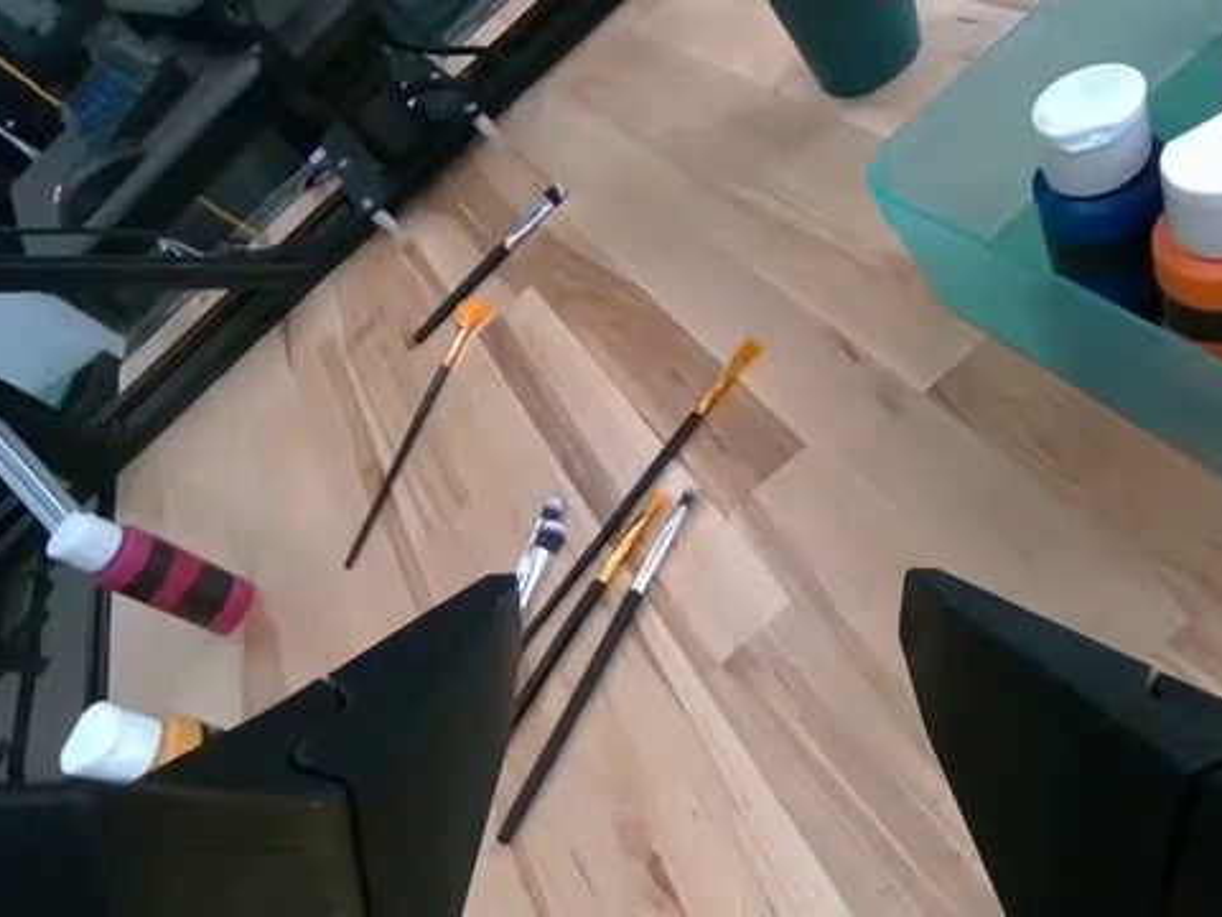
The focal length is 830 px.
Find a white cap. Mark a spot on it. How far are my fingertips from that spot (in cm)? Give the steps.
Where the fingertips would meet: pixel (726, 597), depth ≈ 10.9 cm
White cap: pixel (1093, 126), depth ≈ 20.1 cm
Ahead = object depth − fingertip depth = 20.1 − 10.9 = 9.2 cm
Right of the fingertips ≈ 9.9 cm
Down from the fingertips ≈ -10.0 cm
Total distance = √(ahead² + right² + down²) = √(9.2² + 9.9² + (-10.0)²) = 16.8 cm
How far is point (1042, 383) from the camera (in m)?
0.286
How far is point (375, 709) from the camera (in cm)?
6.7
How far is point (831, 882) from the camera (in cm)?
23.7
